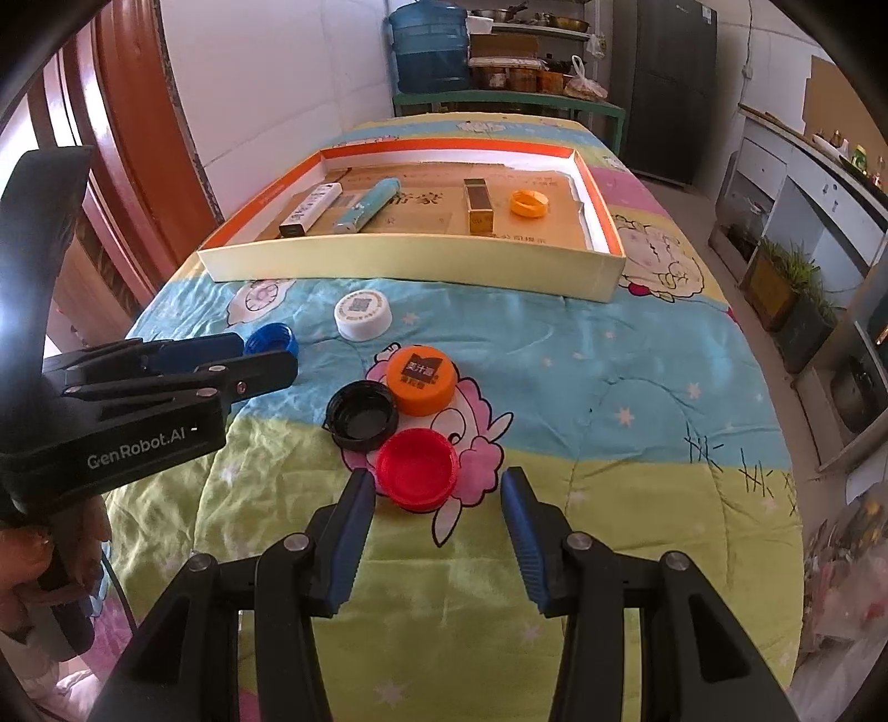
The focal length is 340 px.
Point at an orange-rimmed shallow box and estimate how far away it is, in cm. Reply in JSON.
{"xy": [417, 239], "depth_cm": 17.3}
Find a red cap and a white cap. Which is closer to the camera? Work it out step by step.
Red cap: pixel (417, 465), depth ≈ 12.9 cm
White cap: pixel (362, 314), depth ≈ 16.8 cm
Depths: 12.9 < 16.8
Answer: red cap
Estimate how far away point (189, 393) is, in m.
0.084
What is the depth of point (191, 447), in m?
0.080
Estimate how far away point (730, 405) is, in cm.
13.5
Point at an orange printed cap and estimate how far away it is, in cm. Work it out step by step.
Location: (420, 377)
Edges: (421, 345), (421, 416)
Size in the image = 416 - 345 = 71 px
Real size ≈ 3.2 cm
Depth = focal length · real size / size in the image = 340 · 3.2 / 71 = 15.3 cm
